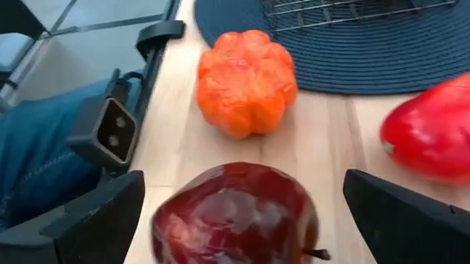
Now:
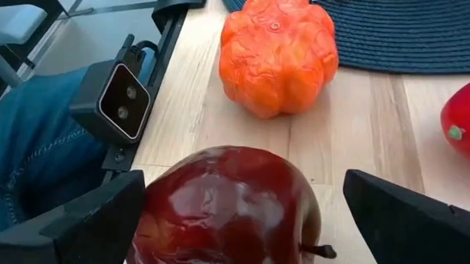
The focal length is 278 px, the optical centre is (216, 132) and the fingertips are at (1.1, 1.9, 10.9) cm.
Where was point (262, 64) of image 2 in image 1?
[232, 97]
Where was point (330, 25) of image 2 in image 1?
[288, 59]
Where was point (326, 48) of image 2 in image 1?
[285, 80]
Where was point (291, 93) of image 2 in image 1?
[258, 119]
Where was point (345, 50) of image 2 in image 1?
[306, 75]
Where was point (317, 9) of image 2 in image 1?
[276, 46]
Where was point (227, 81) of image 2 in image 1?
[204, 109]
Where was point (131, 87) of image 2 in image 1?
[120, 117]
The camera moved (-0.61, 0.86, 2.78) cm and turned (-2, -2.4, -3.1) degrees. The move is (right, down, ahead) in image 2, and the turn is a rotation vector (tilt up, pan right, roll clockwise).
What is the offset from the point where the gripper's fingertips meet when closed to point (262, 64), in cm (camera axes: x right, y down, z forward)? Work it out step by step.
In image 1: (232, 97)
Lens distortion: small
Corrected for the turn = (232, 97) rotated by (2, 2.4, 3.1) degrees = (246, 88)
Parallax in y = 88 - 64 = 24 px
Pixels from centre = 88 - 132 = -44 px
Depth = (focal length · move down - pixels from centre · move ahead) / parallax = (278 · 0.86 - (-44) · 2.78) / 24 = (239.08 - (-122.32)) / 24 = 361.4 / 24 = 15.1 cm
Right of the camera = (x - centre x) · depth / focal length = (262 - 216) · 15.1 / 278 = 2.5 cm
Down from the camera = (y - centre y) · depth / focal length = (64 - 132) · 15.1 / 278 = -3.7 cm
Offset = (right, down, depth) - fingertips = (2.5, -3.7, 15.1) - (1.1, 1.9, 10.9) = (1.4, -5.6, 4.2) cm
Between the fingers? no
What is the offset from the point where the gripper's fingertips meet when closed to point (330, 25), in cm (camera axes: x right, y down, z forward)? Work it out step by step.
In image 1: (288, 59)
Lens distortion: small
Corrected for the turn = (288, 59) rotated by (2, 2.4, 3.1) degrees = (306, 52)
Parallax in y = 52 - 25 = 27 px
Pixels from centre = 52 - 132 = -80 px
Depth = (focal length · move down - pixels from centre · move ahead) / parallax = (278 · 0.86 - (-80) · 2.78) / 27 = (239.08 - (-222.4)) / 27 = 461.48 / 27 = 17.1 cm
Right of the camera = (x - centre x) · depth / focal length = (330 - 216) · 17.1 / 278 = 7.0 cm
Down from the camera = (y - centre y) · depth / focal length = (25 - 132) · 17.1 / 278 = -6.6 cm
Offset = (right, down, depth) - fingertips = (7.0, -6.6, 17.1) - (1.1, 1.9, 10.9) = (5.9, -8.5, 6.2) cm
Between the fingers? no
